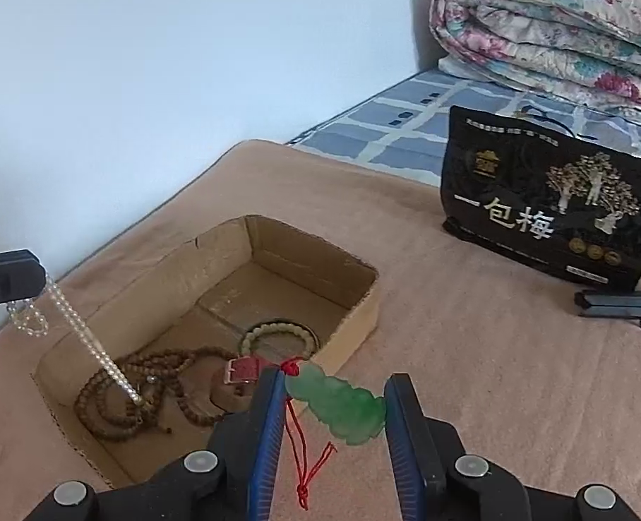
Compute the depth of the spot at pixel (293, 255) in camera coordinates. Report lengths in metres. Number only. 0.416
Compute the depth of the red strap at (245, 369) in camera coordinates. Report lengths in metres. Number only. 0.285
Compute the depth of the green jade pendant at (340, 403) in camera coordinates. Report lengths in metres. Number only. 0.117
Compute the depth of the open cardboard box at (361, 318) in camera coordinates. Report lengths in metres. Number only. 0.338
